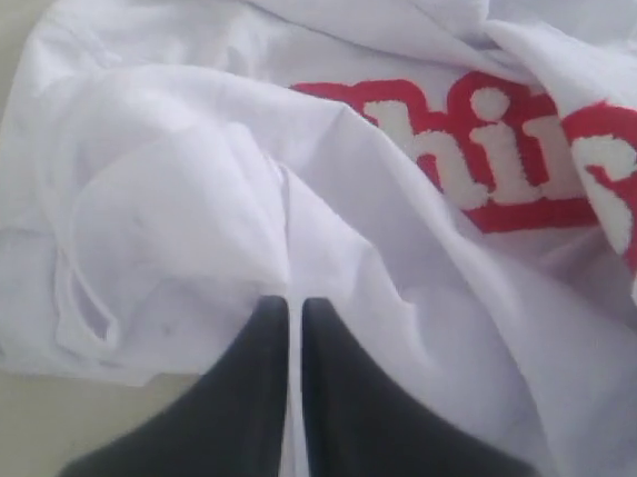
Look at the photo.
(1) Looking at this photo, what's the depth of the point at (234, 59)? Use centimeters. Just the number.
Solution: 27.9
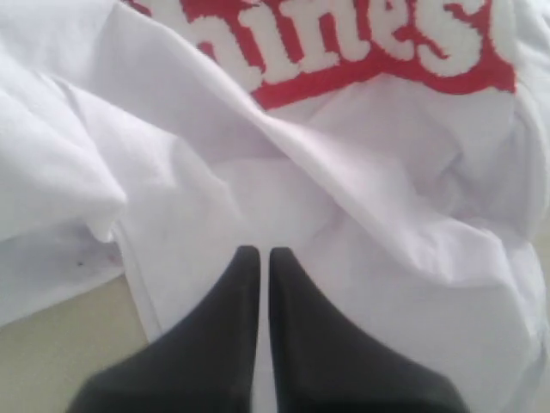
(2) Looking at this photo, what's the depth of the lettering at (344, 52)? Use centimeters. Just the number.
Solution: 24.5
